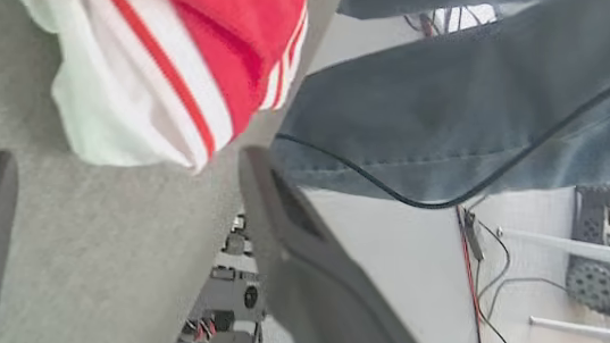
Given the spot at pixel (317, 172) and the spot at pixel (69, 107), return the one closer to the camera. The spot at pixel (69, 107).
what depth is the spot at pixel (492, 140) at 62 cm.
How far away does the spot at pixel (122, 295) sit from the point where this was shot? 19 cm.
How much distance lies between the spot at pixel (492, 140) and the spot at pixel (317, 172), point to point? 18 cm.
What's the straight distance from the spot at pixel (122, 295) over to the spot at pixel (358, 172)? 50 cm.
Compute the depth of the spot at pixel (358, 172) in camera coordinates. 68 cm.
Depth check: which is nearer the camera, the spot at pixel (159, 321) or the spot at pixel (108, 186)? The spot at pixel (108, 186).
